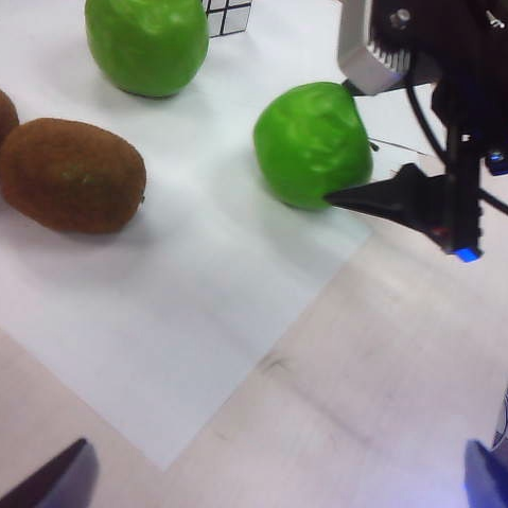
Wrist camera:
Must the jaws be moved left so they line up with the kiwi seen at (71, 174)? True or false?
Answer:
True
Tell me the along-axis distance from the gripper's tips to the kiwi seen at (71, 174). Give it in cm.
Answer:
16.1 centimeters in the pointing direction.
